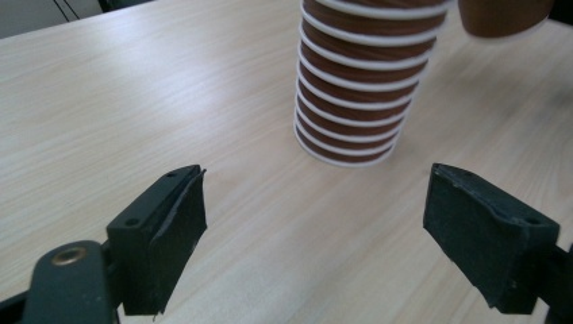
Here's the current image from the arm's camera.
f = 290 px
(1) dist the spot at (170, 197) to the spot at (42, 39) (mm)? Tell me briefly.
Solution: ~419 mm
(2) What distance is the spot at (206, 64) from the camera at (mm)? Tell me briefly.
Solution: 326 mm, roughly.
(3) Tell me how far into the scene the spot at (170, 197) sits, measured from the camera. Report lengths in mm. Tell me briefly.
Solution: That's 78 mm.
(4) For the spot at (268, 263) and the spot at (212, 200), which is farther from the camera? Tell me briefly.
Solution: The spot at (212, 200) sits farther back.
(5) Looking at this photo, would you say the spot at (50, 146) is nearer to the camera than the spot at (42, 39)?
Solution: Yes
